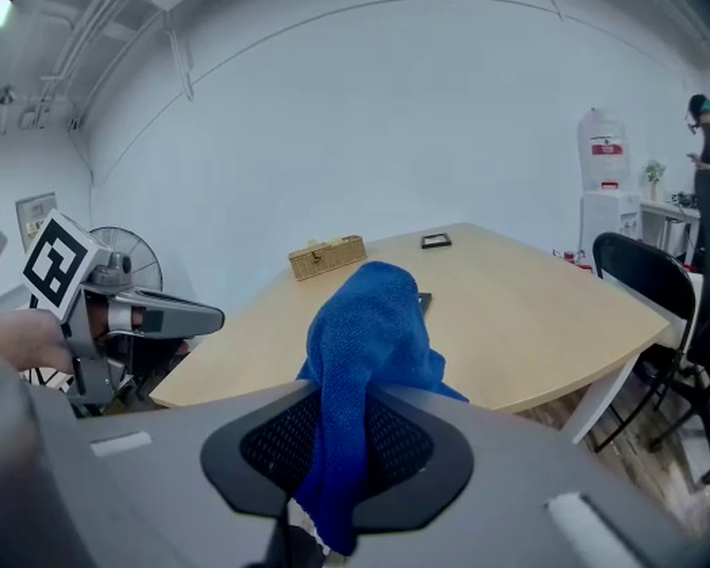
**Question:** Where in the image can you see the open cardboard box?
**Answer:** I can't tell, because I don't see any open cardboard box.

**Question:** Looking at this photo, what's the depth of point 286,111?
**Answer:** 87.4 cm

**Question:** Point to the blue cloth, then give the depth in centimetres.
**Answer:** 364,349, 10.0 cm

**Question:** In three-dimensional space, how far apart are point 299,137 and point 235,184?
**Answer:** 48.2 cm

